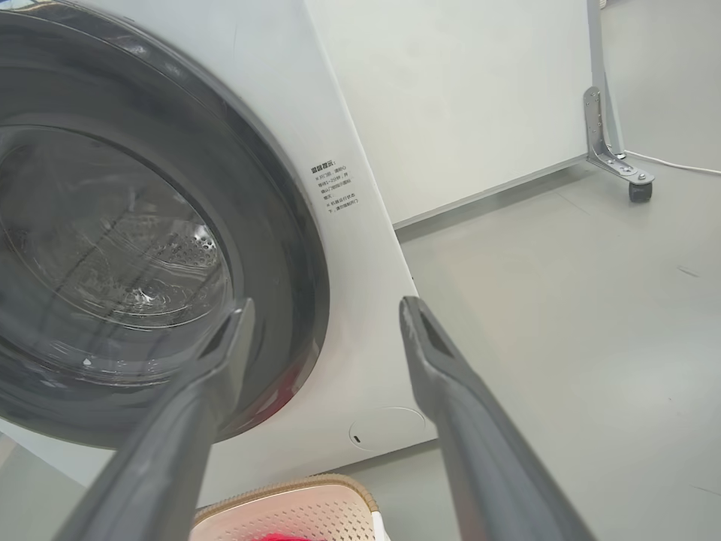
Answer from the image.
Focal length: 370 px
what is distance of the surface at 648,323 to the camera
25 inches
what is distance of the surface at 50,197 to the camera
14 inches
what is distance of the surface at 236,34 to the camera
11 inches
what is distance of the surface at 70,327 to the camera
17 inches
what is distance of the surface at 477,167 to the camera
40 inches
what is distance of the surface at 283,74 to the camera
12 inches
Along the viewing direction, how far away is the surface at 16,164?
13 inches
